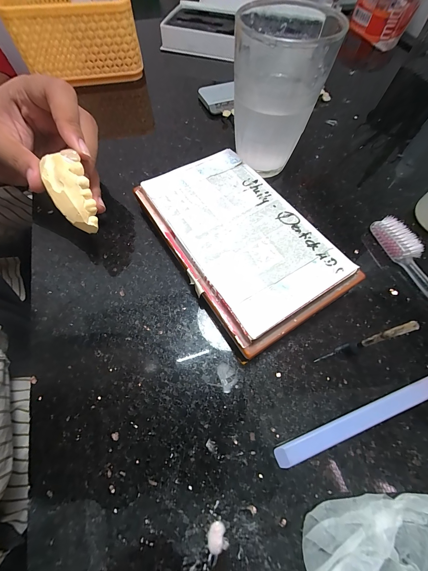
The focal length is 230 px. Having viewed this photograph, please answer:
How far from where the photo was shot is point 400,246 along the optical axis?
170mm

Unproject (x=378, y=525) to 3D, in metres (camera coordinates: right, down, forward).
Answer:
(0.076, 0.111, 0.108)

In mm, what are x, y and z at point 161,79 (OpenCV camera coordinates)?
(-81, -315, 358)

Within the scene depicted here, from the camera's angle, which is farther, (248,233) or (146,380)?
(248,233)

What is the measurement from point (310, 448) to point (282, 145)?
209mm

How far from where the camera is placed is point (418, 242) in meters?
0.169

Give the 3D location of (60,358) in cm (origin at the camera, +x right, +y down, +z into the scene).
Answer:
(-9.3, 4.4, 14.2)

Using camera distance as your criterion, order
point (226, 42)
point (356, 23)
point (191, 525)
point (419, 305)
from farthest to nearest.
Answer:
point (356, 23) > point (226, 42) > point (419, 305) > point (191, 525)

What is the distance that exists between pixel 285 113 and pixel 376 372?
0.583ft

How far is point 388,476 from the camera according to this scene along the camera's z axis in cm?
11.8

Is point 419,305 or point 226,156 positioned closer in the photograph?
point 419,305

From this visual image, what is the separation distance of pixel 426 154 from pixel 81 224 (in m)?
0.446

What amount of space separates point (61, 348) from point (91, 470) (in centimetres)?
6.9

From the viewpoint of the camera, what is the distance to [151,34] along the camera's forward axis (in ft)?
1.031

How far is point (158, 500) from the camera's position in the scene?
0.113 meters

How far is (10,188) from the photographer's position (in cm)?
21.0

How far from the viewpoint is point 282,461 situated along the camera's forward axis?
11.9 centimetres

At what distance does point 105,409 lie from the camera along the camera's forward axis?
13.0 cm

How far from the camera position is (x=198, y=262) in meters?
0.149

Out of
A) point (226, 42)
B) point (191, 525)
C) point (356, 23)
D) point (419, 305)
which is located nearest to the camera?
point (191, 525)

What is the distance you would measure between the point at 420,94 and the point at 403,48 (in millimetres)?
105

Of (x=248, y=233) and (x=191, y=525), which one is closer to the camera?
(x=191, y=525)

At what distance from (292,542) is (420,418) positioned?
9.3 cm
